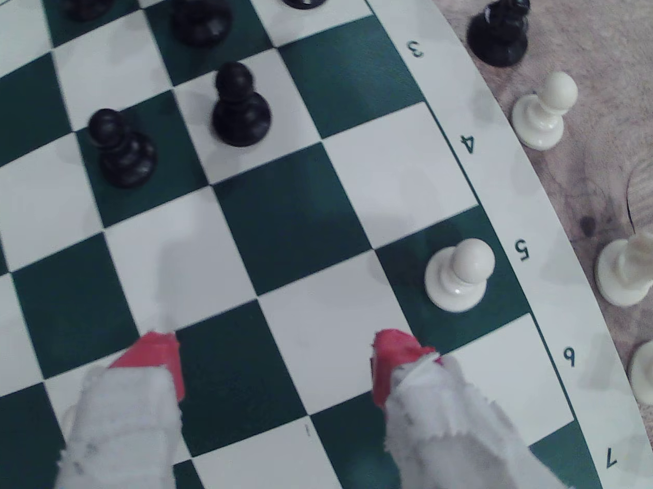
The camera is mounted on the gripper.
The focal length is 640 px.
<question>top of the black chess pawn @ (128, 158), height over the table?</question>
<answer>3.1cm.</answer>
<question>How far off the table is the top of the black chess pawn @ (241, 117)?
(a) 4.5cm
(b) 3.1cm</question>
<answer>b</answer>
